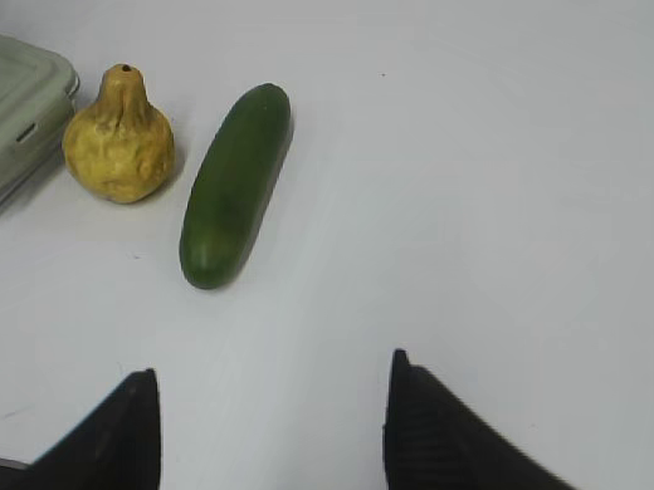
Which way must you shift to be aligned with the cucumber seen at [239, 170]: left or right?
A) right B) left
B

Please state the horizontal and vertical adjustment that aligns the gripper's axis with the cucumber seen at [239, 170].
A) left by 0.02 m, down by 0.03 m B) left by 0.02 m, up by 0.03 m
A

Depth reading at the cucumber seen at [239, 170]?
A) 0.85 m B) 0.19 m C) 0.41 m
C

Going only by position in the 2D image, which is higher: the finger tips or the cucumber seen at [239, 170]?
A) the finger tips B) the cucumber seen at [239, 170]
B

